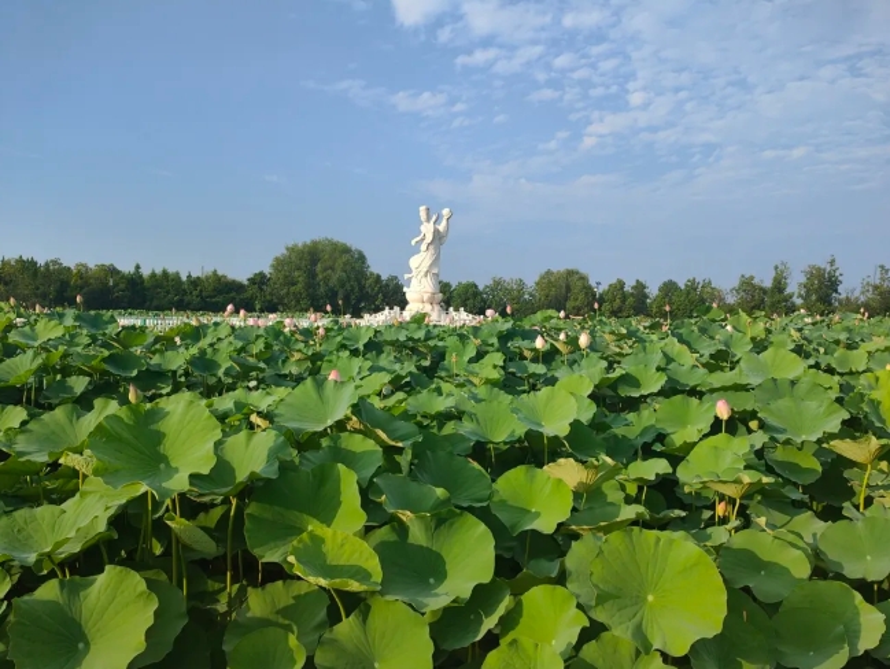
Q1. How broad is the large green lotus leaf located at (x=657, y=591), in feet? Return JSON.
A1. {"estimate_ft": 1.7}

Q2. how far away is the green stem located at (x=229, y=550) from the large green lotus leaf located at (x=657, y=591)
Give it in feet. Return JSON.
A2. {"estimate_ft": 5.1}

